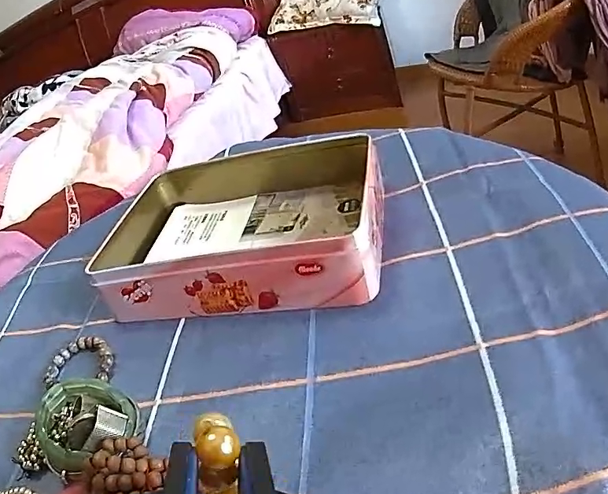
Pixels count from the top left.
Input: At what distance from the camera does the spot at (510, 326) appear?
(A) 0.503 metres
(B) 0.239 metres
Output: (B)
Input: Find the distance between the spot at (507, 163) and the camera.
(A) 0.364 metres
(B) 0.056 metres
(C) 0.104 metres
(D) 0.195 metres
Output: (A)
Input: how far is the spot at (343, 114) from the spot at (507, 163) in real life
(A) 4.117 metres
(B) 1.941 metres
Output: (B)
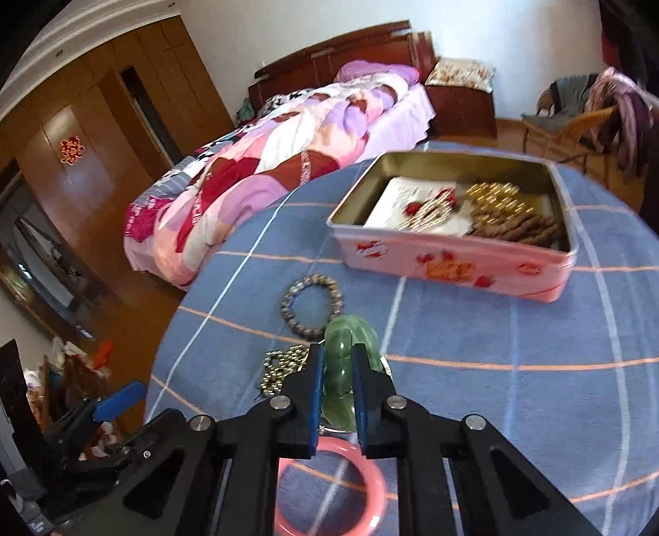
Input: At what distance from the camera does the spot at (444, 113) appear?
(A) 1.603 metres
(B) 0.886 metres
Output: (A)
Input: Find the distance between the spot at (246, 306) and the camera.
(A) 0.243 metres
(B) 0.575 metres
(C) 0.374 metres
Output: (A)
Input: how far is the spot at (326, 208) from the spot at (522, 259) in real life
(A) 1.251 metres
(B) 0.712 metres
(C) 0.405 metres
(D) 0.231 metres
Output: (D)
